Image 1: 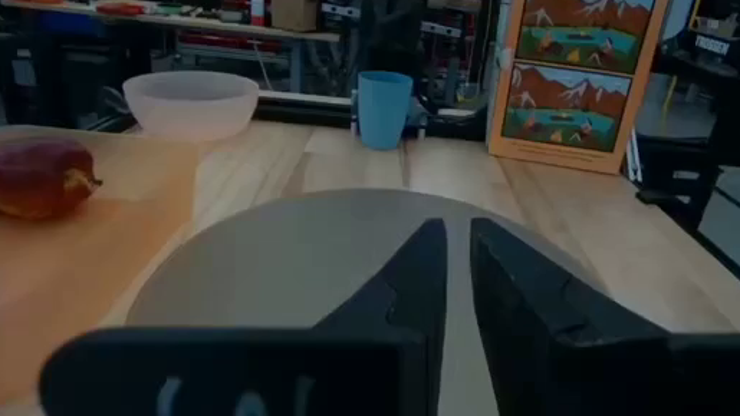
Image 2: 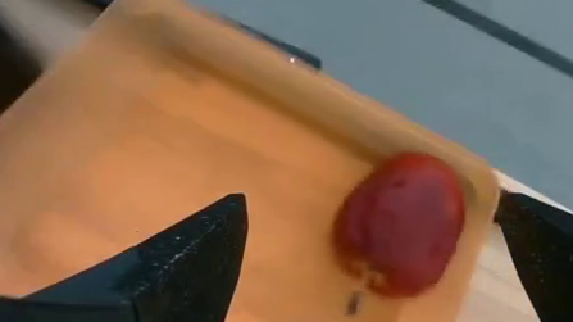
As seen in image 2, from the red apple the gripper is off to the left.
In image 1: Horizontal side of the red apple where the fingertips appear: right
